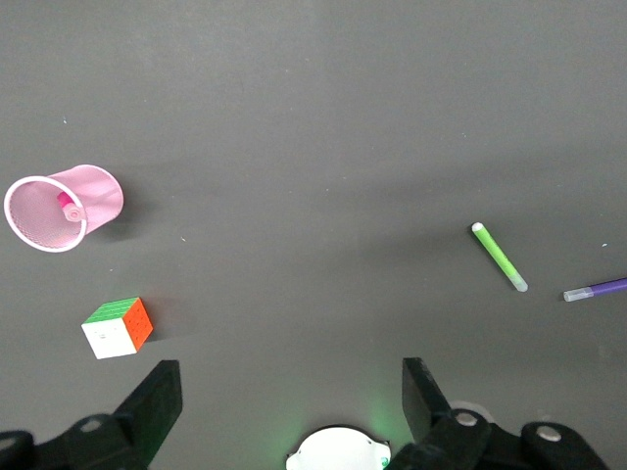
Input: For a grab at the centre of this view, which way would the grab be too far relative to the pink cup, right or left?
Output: Right.
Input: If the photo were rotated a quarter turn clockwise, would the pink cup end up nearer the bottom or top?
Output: Top.
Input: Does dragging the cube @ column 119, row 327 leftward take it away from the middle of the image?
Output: Yes.
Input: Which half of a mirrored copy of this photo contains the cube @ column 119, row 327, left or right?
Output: Right.
